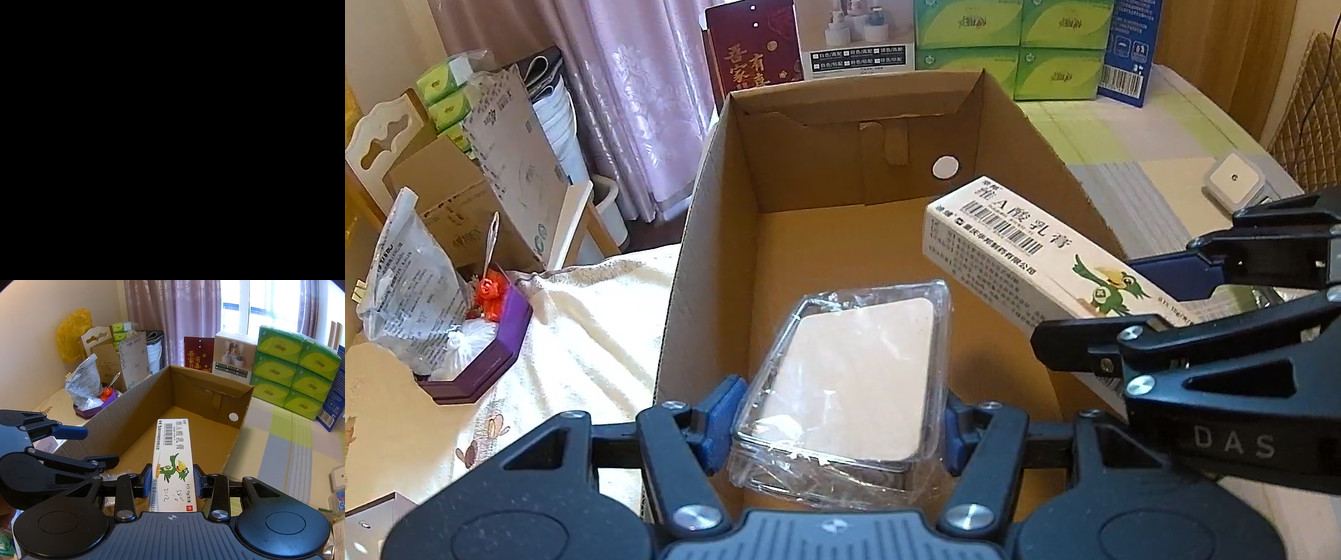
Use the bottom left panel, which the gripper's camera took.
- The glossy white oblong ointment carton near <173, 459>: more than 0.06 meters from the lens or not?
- yes
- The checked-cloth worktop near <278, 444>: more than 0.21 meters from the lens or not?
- yes
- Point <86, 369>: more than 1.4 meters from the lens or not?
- no
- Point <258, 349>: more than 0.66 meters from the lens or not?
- no
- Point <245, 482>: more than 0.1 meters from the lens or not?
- no
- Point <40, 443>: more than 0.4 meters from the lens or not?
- yes
